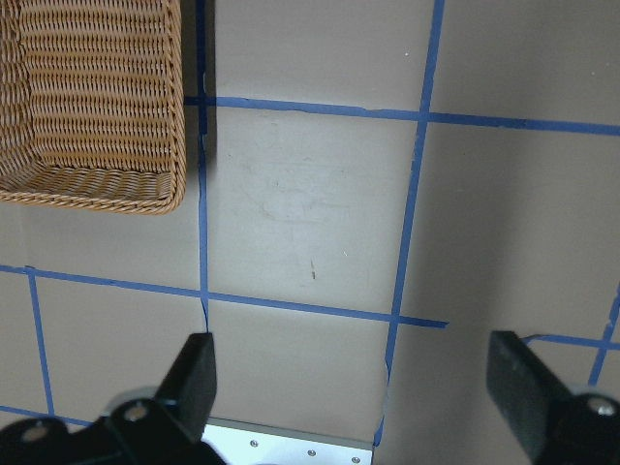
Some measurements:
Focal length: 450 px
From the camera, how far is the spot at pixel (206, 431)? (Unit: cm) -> The distance between the lens and the spot at pixel (206, 431) is 63.1 cm.
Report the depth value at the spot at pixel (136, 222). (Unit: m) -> From the lens, the spot at pixel (136, 222) is about 0.551 m away.
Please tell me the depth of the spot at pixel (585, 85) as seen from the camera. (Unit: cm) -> The z-distance from the camera to the spot at pixel (585, 85) is 43.8 cm.
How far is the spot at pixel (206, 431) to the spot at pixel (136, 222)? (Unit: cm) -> As the crow flies, the spot at pixel (206, 431) to the spot at pixel (136, 222) is 30.8 cm.
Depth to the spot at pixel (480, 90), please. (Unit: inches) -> The range from the camera to the spot at pixel (480, 90) is 17.8 in.
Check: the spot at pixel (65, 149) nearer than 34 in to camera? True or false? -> True
